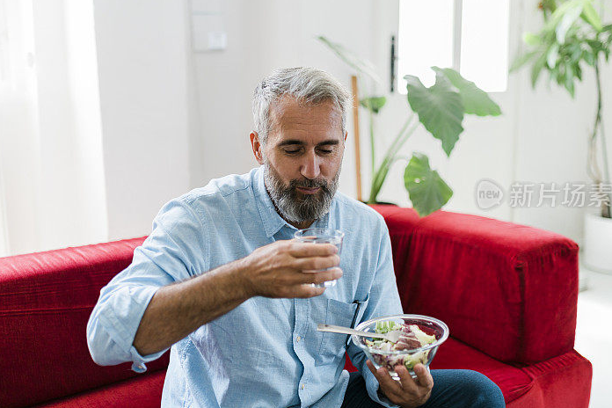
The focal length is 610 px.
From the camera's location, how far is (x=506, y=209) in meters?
3.75

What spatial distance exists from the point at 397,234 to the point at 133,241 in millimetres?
786

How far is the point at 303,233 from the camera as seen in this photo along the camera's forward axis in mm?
1016

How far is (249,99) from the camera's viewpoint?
2.91 meters

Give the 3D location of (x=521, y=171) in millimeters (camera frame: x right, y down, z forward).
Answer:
(1329, -198, 3720)

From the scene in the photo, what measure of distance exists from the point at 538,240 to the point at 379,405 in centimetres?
67

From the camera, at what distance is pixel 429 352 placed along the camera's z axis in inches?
44.2

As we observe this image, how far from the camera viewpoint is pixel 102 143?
2.42 meters

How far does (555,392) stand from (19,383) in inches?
51.8

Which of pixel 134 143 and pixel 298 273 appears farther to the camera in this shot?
pixel 134 143

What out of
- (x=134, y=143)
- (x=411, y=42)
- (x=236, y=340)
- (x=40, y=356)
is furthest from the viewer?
(x=411, y=42)

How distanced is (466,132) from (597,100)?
1.17 meters

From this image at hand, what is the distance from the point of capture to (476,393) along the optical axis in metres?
1.24

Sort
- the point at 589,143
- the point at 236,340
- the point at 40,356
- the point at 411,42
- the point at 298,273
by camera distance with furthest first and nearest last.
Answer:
1. the point at 589,143
2. the point at 411,42
3. the point at 40,356
4. the point at 236,340
5. the point at 298,273

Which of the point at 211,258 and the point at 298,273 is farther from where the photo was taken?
the point at 211,258

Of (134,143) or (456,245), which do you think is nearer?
(456,245)

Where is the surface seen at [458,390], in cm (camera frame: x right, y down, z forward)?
(31, 38, 125)

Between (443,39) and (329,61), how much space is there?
2.86ft

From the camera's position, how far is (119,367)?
59.9 inches

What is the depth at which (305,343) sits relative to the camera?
124 centimetres

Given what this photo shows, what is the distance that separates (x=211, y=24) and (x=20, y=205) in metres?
1.16

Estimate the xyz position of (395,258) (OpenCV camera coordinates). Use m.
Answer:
(0.28, 0.17, 1.89)

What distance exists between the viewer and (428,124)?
210 centimetres
